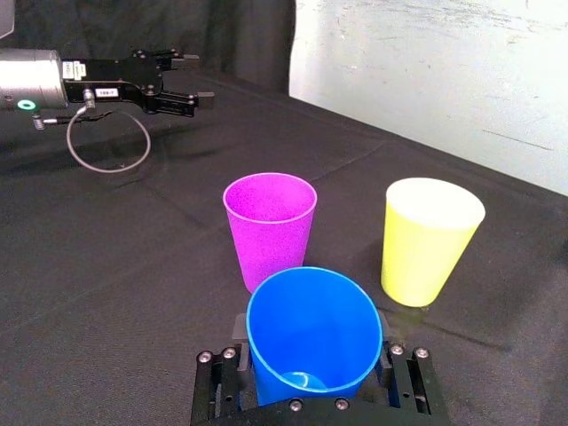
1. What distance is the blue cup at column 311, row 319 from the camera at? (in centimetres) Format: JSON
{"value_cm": 18.2}
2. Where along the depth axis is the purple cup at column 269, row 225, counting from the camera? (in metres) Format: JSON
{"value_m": 0.212}
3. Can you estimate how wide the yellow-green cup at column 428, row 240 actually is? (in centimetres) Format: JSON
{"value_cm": 5.6}
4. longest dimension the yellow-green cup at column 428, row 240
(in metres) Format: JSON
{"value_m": 0.094}
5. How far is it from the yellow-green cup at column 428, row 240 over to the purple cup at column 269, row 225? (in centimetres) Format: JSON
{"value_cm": 9.9}
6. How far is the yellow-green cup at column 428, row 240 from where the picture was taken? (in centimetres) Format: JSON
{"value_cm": 21.8}
